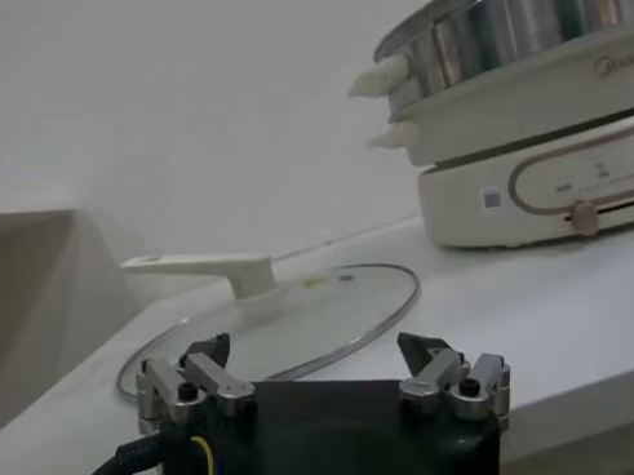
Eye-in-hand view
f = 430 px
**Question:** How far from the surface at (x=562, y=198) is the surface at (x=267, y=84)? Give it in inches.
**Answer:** 22.1 inches

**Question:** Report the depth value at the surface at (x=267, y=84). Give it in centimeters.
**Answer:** 76.4 centimeters

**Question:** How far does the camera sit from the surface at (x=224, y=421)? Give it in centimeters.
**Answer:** 14.4 centimeters

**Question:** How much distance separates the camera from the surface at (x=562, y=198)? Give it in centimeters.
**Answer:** 34.2 centimeters

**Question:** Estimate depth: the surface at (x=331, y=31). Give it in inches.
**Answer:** 30.1 inches

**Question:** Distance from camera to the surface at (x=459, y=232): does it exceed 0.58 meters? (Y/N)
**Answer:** N

